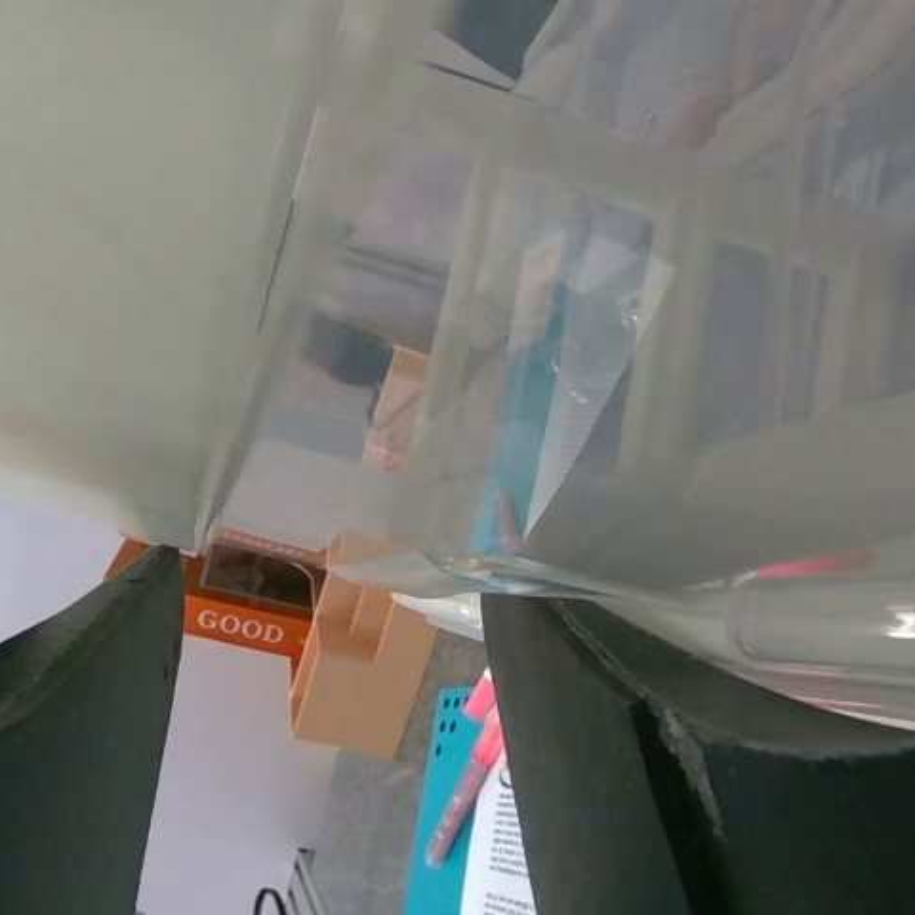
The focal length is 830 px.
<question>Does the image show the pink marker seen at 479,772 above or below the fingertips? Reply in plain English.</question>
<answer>In the image, the pink marker seen at 479,772 is below the fingertips.</answer>
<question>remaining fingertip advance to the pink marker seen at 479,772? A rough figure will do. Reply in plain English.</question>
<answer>About 7 centimeters along the axis.</answer>
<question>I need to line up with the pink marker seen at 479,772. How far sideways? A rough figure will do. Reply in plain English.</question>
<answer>Close to 8 centimeters to the right.</answer>
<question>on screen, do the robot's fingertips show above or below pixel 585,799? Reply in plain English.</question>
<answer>In the 2D image, the robot's fingertips are above pixel 585,799.</answer>
